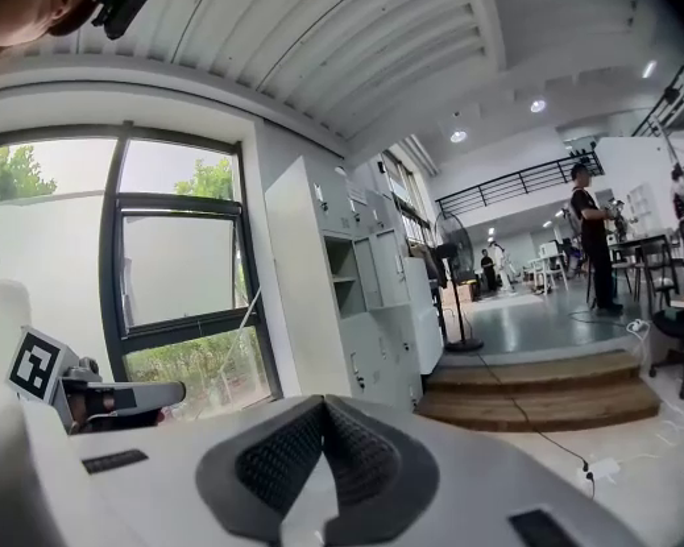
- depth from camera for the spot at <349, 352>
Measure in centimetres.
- approximately 91.2 centimetres
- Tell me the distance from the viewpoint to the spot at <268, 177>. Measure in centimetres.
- approximately 135.8 centimetres
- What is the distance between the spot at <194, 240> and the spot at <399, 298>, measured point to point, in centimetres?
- approximately 138.9 centimetres
